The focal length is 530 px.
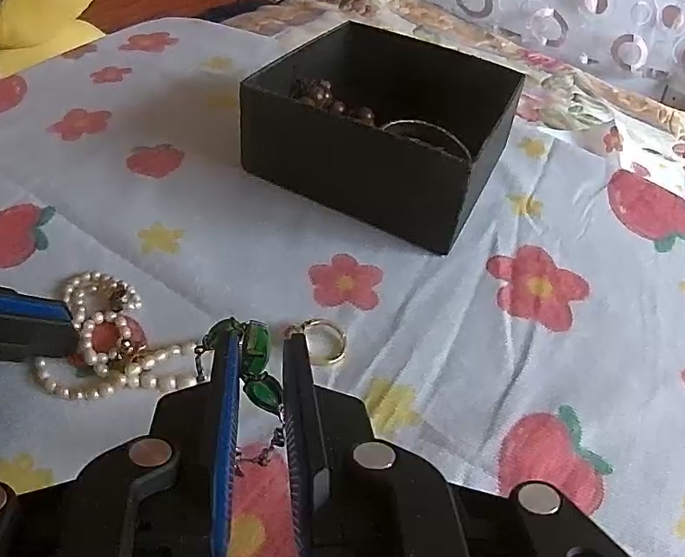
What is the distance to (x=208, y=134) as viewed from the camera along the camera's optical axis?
324 mm

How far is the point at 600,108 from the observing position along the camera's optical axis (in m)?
1.058

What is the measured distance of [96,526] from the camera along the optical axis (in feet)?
0.199

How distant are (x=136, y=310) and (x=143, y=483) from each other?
0.527 feet

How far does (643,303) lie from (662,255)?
0.172ft

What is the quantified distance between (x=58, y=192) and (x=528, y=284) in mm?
258

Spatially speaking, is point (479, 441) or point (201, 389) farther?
point (479, 441)

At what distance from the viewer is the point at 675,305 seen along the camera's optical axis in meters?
0.256

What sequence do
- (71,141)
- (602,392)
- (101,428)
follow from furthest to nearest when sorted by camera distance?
(71,141) → (602,392) → (101,428)

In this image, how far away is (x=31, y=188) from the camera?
269 mm

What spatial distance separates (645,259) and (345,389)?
0.202 m

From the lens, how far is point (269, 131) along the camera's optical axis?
0.881ft

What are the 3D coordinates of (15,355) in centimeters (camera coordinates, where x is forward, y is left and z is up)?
(17.1, 12.0, -3.2)

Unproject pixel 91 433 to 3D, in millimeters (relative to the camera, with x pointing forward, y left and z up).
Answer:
(175, 90, -60)

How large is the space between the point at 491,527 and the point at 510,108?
246 millimetres

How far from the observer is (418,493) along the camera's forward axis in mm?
74

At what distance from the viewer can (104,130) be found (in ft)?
1.045

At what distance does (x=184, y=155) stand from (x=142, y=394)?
0.544 feet

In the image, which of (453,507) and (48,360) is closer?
(453,507)

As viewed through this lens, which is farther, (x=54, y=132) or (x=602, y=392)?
(x=54, y=132)

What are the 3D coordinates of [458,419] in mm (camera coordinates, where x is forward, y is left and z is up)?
(200, -46, -55)

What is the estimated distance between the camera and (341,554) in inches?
2.79

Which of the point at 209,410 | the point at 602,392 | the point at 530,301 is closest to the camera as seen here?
the point at 209,410
